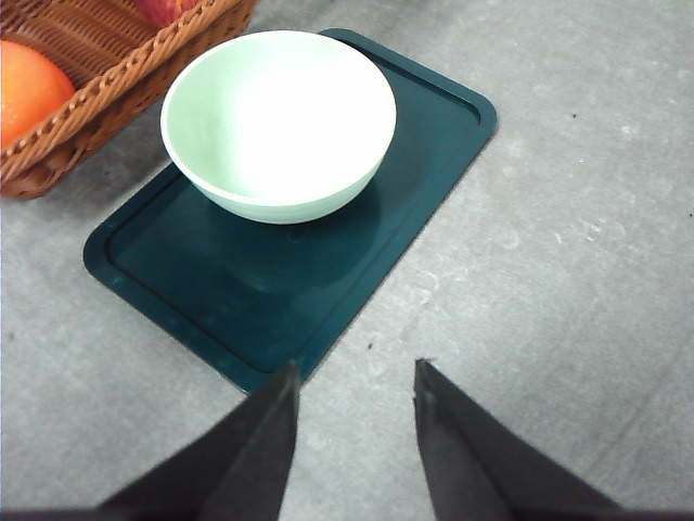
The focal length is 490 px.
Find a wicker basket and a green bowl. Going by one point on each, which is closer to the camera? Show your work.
Wicker basket: pixel (136, 67), depth ≈ 29.7 cm
Green bowl: pixel (278, 122), depth ≈ 33.5 cm
Depths: 29.7 < 33.5
Closer: wicker basket
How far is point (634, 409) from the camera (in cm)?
27.3
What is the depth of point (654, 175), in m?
0.349
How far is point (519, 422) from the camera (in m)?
0.269
